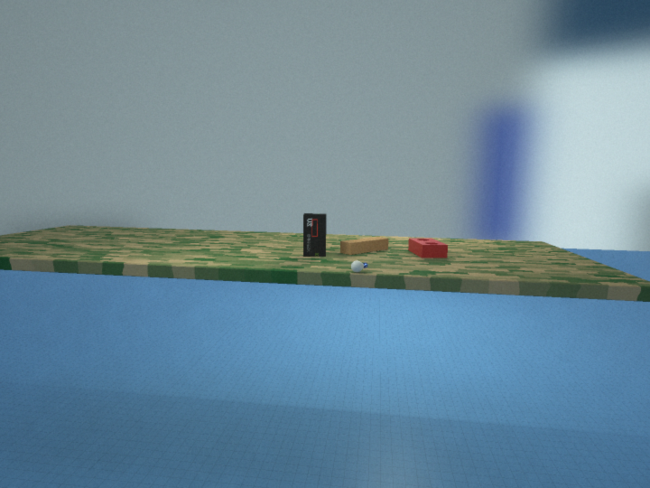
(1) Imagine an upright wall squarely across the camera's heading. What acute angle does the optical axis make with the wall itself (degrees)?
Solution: Around 81 degrees.
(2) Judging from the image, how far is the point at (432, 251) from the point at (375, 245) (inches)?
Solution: Around 6 in.
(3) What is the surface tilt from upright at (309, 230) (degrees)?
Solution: Around 0 degrees.
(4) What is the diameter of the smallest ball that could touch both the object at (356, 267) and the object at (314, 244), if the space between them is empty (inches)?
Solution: Around 7 in.
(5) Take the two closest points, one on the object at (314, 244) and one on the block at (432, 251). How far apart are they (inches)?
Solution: Around 10 in.
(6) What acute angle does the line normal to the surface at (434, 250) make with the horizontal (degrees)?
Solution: Around 0 degrees.
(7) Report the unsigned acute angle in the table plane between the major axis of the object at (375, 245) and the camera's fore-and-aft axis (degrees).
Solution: Around 48 degrees.
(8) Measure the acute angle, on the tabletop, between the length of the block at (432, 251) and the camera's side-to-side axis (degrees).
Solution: Around 85 degrees.
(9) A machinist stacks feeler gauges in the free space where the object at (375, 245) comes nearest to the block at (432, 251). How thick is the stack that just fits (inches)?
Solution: Around 2 in.
